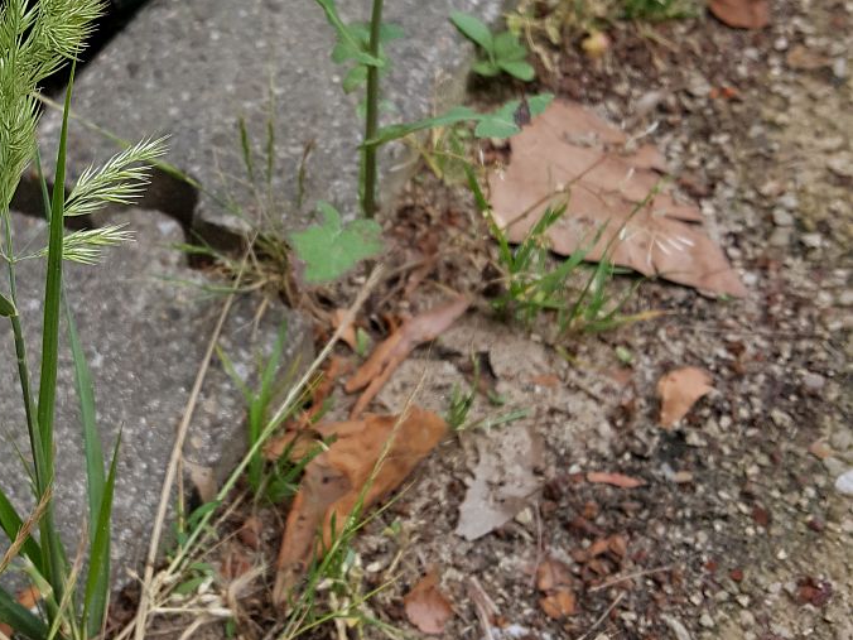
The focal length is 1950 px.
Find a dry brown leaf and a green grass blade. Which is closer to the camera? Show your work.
Dry brown leaf: at (605, 201), depth ≈ 81.4 cm
Green grass blade: at (51, 361), depth ≈ 58.1 cm
Compare the depths: 58.1 < 81.4
Answer: green grass blade
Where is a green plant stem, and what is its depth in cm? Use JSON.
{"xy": [38, 457], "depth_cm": 59.7}
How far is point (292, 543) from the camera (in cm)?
68.9
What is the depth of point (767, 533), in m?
0.698
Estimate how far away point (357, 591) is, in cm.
68.2
